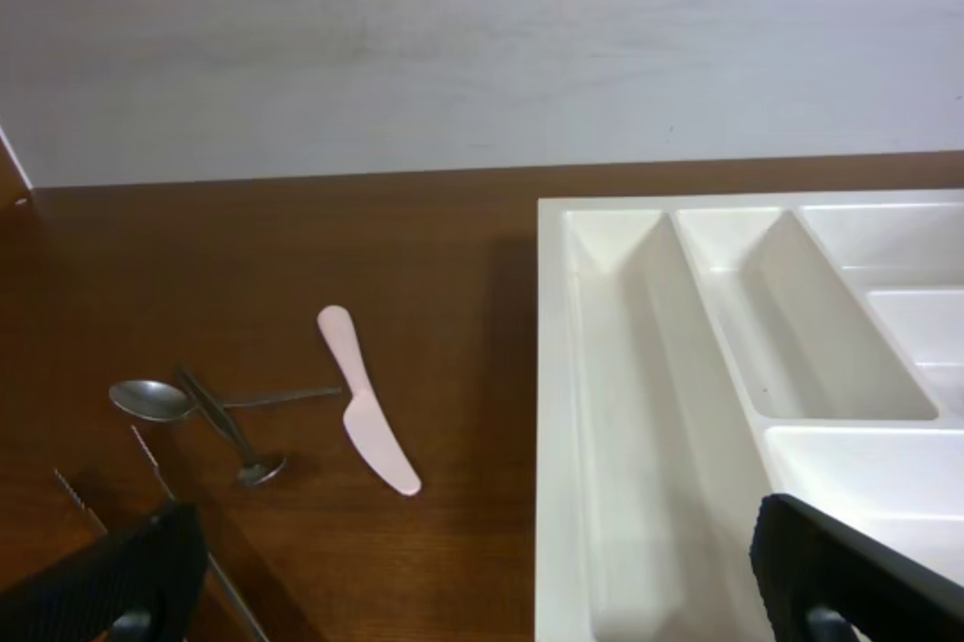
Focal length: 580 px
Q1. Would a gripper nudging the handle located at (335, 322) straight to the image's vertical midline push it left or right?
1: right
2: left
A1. 1

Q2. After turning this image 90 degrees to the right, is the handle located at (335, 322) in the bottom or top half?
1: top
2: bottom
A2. 1

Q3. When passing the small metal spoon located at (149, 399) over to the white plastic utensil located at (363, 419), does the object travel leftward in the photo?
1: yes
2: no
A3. 2

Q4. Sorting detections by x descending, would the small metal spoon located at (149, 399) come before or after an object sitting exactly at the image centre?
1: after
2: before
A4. 1

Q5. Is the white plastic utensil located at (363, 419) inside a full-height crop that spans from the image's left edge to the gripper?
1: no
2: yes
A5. 2

